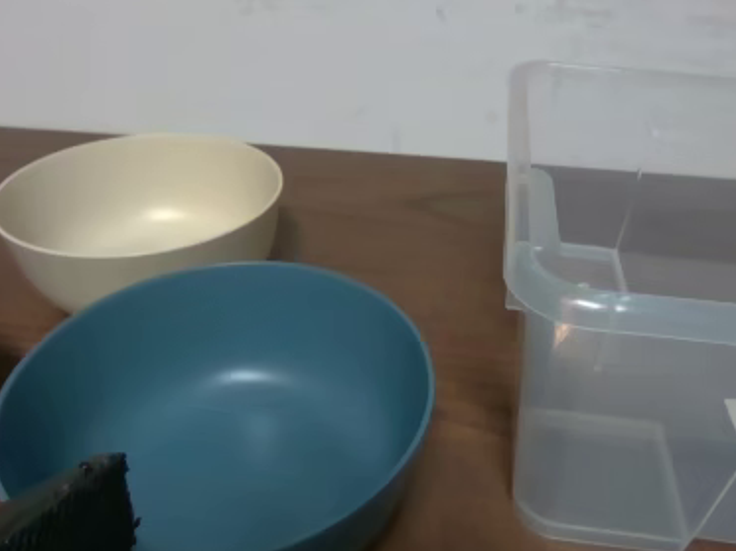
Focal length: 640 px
Input: Moving the container at column 699, row 184 the greatest distance sideways to touch a side border, which border, right or left, would it touch?
Options: left | right
Output: left
Input: Scanning this image left to right, as in English, would you reach the blue bowl at column 243, row 372 before or after the centre?
Options: after | before
Output: before
